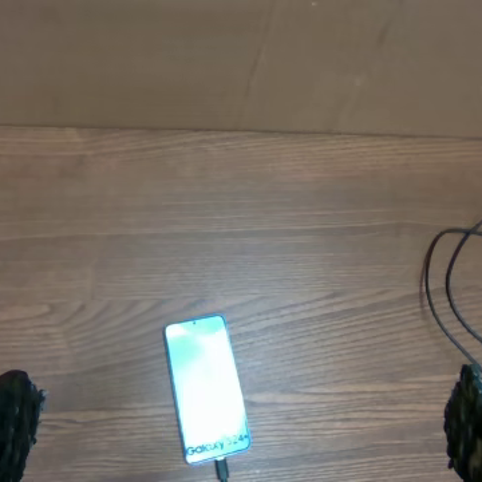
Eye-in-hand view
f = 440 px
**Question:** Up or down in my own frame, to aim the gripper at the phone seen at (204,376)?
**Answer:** Down.

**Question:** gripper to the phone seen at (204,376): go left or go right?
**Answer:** Left.

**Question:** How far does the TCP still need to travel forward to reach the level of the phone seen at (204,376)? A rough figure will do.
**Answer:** Roughly 32 cm.

